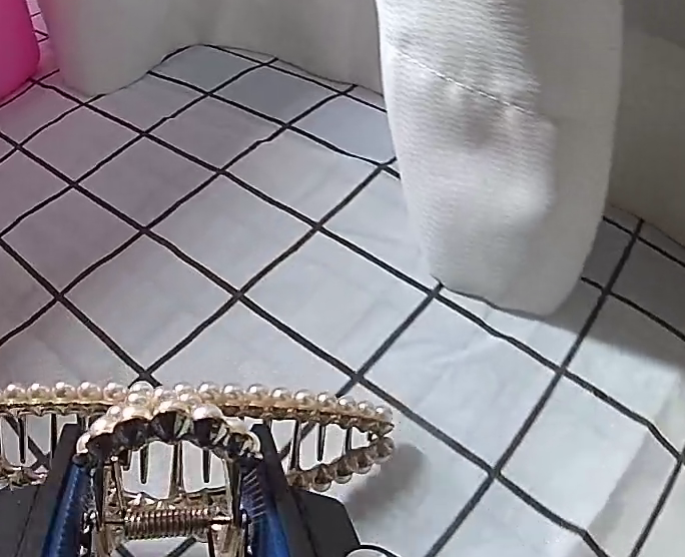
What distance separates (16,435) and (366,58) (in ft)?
0.662

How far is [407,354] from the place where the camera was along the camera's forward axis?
0.169 meters

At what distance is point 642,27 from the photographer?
0.172 meters

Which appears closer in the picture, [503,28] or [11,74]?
[503,28]

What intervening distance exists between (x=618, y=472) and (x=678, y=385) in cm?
3.7

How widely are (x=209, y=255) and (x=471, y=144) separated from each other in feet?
0.288

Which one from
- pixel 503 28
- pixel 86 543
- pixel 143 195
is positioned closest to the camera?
pixel 86 543

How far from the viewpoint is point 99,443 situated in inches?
3.92

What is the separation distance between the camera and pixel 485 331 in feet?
0.572

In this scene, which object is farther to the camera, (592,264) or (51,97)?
(51,97)

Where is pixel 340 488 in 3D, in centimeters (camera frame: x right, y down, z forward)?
(0.1, 4.9, 14.2)

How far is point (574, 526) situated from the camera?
136 mm

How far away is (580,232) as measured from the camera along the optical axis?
0.155m

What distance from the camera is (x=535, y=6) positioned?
117 mm

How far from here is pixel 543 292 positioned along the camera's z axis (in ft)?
0.557

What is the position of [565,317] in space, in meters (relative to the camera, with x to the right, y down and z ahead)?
(0.067, 0.011, 0.177)

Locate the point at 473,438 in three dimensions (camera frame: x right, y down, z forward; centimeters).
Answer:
(3.4, 3.9, 15.2)

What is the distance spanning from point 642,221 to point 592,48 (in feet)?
0.347

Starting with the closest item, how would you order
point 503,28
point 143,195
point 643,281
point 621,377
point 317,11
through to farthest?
1. point 503,28
2. point 621,377
3. point 643,281
4. point 143,195
5. point 317,11

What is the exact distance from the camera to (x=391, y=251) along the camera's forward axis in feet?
0.637

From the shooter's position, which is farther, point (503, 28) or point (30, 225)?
point (30, 225)

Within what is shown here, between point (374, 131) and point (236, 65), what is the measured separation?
80 mm

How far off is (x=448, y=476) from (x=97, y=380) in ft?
0.318
